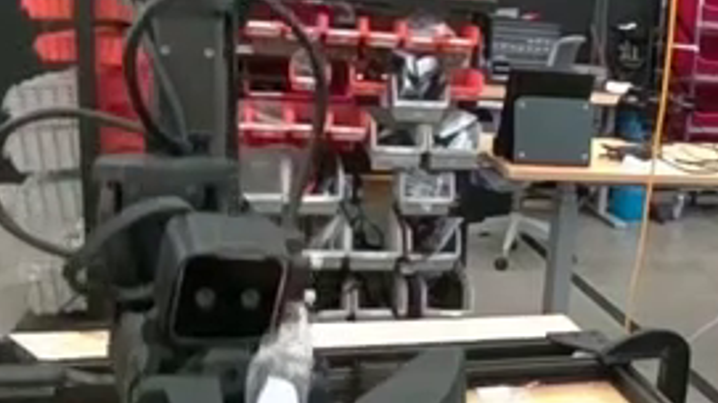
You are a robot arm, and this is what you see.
Order the spot at (x=104, y=70) and the spot at (x=176, y=14) by distance to the camera: which is closest? Reply in plain English. The spot at (x=176, y=14) sits closer.
Who is nearer to the camera, the spot at (x=377, y=292) or the spot at (x=488, y=292)? Reply in plain English. Closer: the spot at (x=377, y=292)
What's the as-the-crow-flies distance from the spot at (x=488, y=292) to the spot at (x=711, y=391)? Reply in plain English. Around 1.02m, point to point.
Give me the depth of the spot at (x=711, y=391). Reply in plain English. The camera is 2.66m from the spot at (x=711, y=391).
